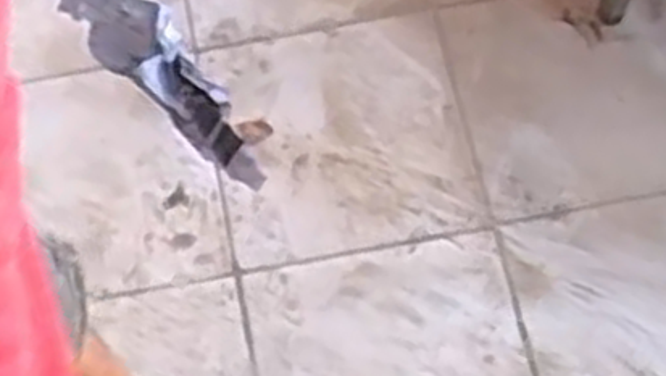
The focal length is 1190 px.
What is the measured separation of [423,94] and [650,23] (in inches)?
11.37

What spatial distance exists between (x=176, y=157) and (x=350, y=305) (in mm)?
269

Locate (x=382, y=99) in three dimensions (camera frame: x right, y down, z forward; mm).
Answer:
(59, -105, 1408)

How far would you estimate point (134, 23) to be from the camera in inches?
56.65

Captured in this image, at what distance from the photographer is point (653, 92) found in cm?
141.7

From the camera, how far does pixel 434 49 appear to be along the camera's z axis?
4.717ft

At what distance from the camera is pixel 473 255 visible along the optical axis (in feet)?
4.36

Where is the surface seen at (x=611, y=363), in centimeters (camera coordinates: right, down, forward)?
(30.0, 18.9, 128.4)

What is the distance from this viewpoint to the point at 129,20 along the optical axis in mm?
1440

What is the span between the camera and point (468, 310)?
130.5 centimetres

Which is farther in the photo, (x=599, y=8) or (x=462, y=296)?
(x=599, y=8)

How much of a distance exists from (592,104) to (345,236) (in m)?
0.34

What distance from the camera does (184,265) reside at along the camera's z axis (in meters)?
1.31

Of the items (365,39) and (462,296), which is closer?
(462,296)

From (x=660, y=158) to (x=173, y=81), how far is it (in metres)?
0.57

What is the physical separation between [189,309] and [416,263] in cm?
25.8

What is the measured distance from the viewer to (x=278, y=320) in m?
1.29

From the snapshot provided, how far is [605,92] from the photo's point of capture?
1.42 metres

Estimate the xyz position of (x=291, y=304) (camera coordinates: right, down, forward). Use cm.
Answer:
(-4.6, 12.8, 130.4)

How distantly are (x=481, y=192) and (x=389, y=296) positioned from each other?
0.17m
